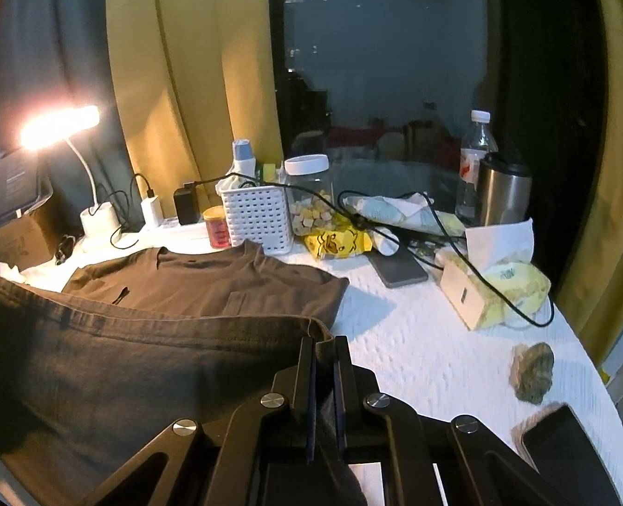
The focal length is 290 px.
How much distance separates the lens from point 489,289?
261 mm

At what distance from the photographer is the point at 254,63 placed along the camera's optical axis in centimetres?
34.7

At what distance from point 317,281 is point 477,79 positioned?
2.495 feet

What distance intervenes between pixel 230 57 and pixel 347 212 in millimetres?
306

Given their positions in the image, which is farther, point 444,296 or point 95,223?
point 95,223

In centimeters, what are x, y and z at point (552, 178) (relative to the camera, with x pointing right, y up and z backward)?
(65.3, 21.7, -55.6)

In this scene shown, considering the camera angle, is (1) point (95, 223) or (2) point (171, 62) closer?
(2) point (171, 62)

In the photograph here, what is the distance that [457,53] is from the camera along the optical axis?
569mm

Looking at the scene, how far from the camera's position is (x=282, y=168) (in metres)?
0.41

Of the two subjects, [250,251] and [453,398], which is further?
[250,251]

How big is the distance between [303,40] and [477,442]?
69.9cm

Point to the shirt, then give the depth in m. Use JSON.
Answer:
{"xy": [215, 286], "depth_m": 0.370}

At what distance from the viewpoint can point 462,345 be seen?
10.32 inches

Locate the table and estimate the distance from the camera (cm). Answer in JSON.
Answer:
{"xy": [419, 337], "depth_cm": 28.1}

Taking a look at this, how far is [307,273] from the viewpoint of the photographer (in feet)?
1.22

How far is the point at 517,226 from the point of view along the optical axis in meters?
0.26

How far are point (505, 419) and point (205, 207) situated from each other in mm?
579

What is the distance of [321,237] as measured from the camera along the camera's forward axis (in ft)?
1.33

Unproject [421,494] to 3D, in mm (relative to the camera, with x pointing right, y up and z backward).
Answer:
(21, -47, -38)
